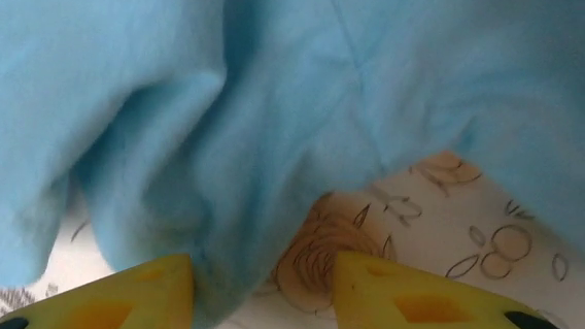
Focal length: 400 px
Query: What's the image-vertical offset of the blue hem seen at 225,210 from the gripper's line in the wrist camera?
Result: Offset is 1.2 cm up.
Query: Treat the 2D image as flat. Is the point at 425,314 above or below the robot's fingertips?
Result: In the 2D image, the point at 425,314 is below the robot's fingertips.
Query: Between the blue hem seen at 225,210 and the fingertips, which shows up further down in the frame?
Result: In the frame, the fingertips appear further down.
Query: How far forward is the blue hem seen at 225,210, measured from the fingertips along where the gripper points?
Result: 0.7 cm along the approach axis.
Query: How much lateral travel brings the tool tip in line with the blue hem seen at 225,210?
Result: Best guess: 0.9 cm left.
